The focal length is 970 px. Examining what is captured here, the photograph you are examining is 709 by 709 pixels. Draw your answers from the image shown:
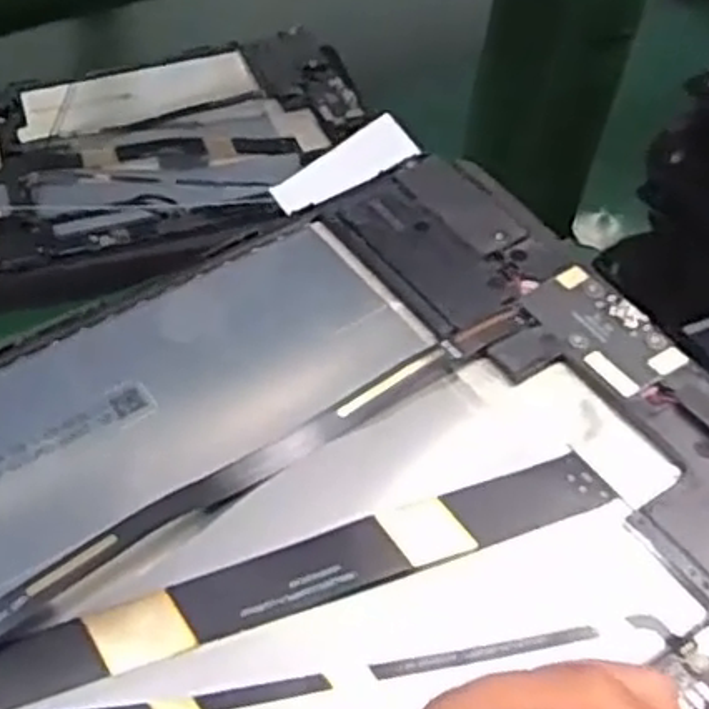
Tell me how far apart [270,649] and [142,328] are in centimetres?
8.8

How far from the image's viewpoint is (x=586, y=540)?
0.216m

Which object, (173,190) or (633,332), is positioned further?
(173,190)

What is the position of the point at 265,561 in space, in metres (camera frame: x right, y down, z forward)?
(-0.019, 0.043, 0.203)

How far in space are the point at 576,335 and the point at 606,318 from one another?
10 mm

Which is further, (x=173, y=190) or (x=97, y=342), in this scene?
(x=173, y=190)

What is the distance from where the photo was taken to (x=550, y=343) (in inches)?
9.67

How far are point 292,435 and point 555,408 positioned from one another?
2.42 inches

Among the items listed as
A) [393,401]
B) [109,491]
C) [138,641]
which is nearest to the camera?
[138,641]

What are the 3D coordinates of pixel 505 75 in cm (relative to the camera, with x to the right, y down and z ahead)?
(5.9, -11.4, 41.3)

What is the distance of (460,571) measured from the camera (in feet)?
0.683

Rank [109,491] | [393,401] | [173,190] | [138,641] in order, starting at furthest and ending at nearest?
1. [173,190]
2. [393,401]
3. [109,491]
4. [138,641]

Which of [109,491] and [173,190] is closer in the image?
[109,491]

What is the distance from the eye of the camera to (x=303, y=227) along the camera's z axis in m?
0.265

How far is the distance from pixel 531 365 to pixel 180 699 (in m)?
0.114

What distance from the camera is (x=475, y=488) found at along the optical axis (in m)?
0.219

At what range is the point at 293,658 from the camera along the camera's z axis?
0.191m

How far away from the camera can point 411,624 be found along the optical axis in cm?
19.9

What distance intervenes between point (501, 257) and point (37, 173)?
11.92 inches

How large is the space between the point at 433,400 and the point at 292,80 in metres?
0.352

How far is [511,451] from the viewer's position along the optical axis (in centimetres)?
22.7

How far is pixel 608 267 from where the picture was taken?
0.408 m

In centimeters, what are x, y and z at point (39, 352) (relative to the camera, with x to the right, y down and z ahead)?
(-7.9, -0.1, 23.2)
